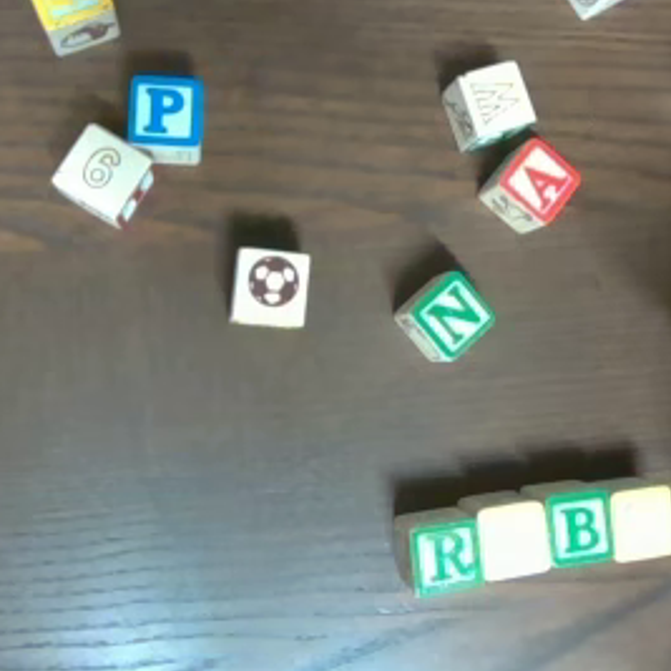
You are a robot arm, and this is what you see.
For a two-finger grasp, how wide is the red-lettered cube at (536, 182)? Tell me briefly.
Best guess: 1.5 inches.
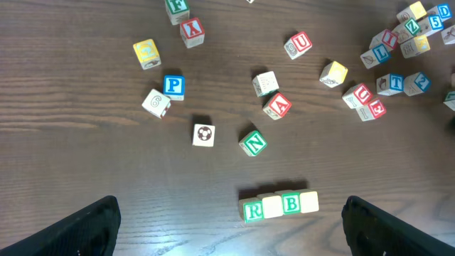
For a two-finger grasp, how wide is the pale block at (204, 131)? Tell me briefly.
Best guess: 1.2 inches.
